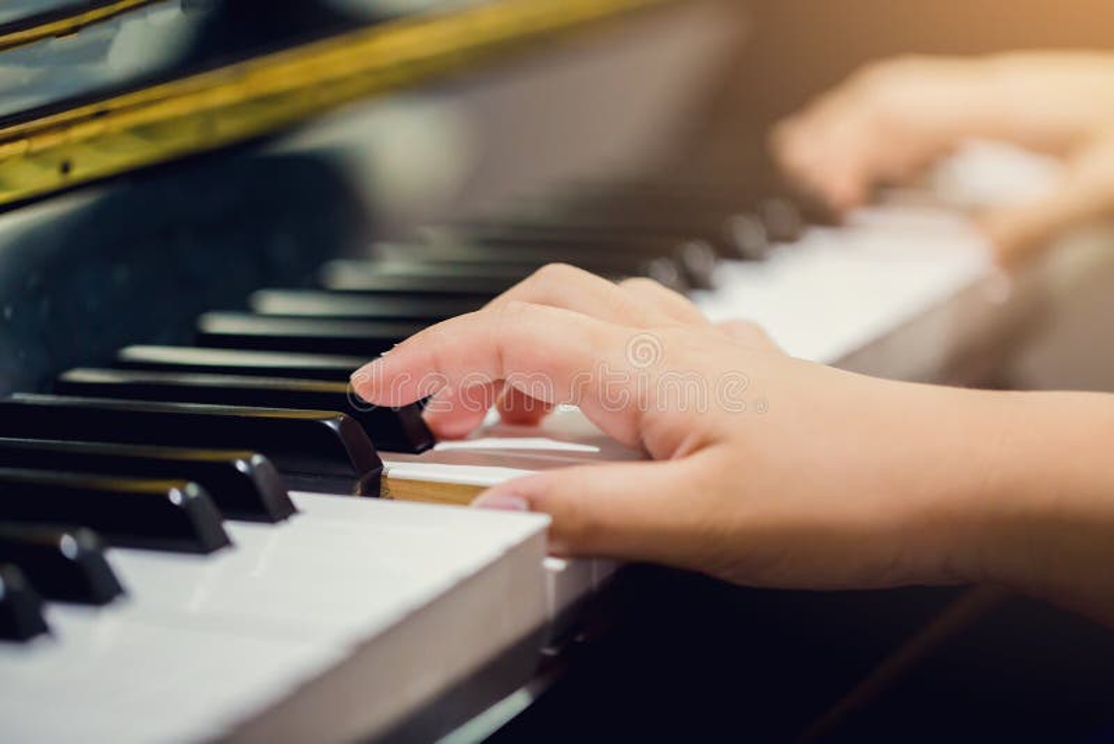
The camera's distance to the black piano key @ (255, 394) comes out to 444 mm.
